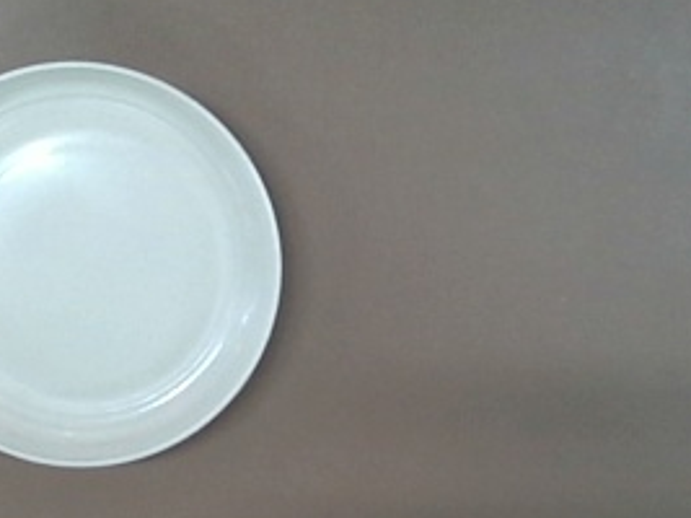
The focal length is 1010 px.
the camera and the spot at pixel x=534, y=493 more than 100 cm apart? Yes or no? No.
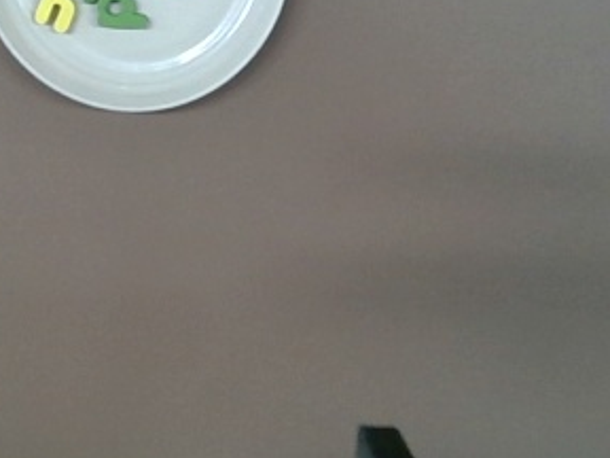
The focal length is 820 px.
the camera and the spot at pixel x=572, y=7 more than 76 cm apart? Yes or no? No.
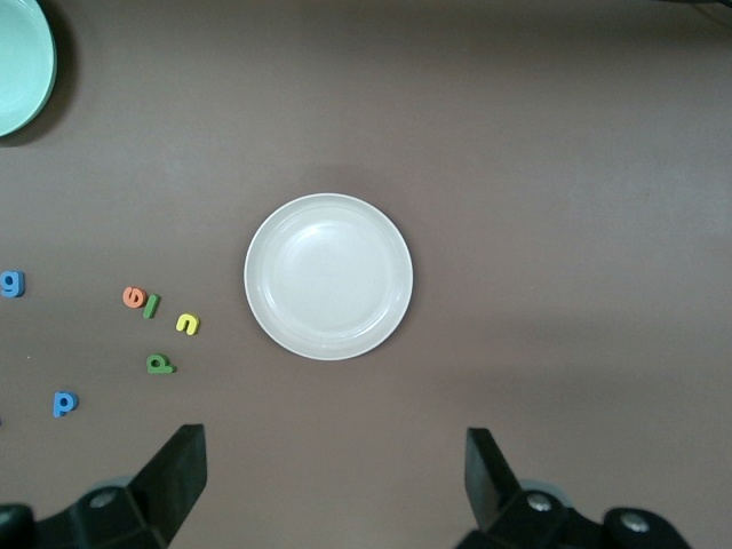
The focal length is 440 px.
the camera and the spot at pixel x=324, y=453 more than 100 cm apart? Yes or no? No.
